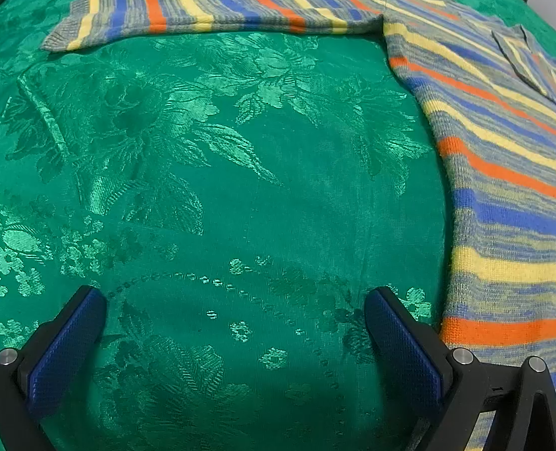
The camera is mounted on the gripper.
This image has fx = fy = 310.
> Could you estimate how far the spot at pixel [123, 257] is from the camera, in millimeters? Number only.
102
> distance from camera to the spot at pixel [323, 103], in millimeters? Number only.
149
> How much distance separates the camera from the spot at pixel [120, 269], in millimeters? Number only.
100
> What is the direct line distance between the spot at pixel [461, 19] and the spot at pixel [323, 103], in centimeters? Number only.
26.4
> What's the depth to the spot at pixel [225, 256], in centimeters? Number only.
10.8
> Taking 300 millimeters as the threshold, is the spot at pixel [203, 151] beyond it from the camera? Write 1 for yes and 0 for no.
0
